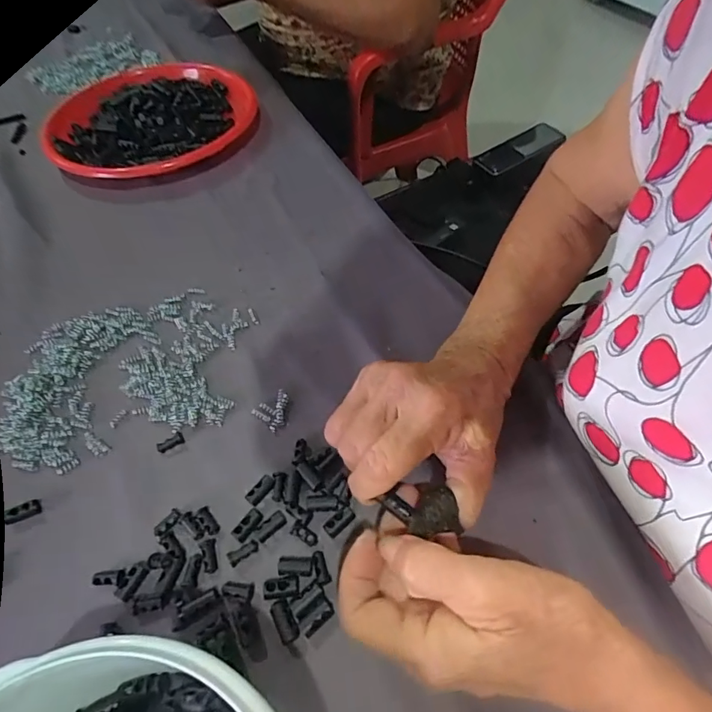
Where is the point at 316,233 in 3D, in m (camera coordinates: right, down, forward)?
(-0.035, -0.108, 0.415)

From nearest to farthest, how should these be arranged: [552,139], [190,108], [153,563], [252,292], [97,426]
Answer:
[153,563], [97,426], [252,292], [190,108], [552,139]

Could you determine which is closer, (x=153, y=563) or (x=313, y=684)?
(x=313, y=684)

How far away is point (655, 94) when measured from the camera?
0.231 meters

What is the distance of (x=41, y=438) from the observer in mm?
309

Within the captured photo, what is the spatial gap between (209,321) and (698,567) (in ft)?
1.079

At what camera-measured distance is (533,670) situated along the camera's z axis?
17.7cm

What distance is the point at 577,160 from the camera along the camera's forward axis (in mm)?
323

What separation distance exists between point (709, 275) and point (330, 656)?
0.245 m

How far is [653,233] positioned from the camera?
0.780 feet

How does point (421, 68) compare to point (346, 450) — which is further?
point (421, 68)

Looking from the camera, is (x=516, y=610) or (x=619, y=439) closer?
(x=516, y=610)

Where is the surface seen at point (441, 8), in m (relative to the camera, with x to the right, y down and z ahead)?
(0.123, -0.504, 0.681)

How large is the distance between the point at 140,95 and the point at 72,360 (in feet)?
1.064

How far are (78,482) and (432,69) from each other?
76.2cm

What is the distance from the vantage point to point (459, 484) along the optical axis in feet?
0.778

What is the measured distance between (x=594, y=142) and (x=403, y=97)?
52.4cm

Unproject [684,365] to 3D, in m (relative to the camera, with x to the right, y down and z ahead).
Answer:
(0.137, 0.004, 0.197)

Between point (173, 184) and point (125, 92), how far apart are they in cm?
14.8

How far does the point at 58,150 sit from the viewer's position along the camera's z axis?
1.532ft

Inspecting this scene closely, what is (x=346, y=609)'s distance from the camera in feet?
0.698

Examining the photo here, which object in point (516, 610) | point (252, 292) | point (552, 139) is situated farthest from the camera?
point (552, 139)

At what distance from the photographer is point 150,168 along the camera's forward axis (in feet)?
1.492
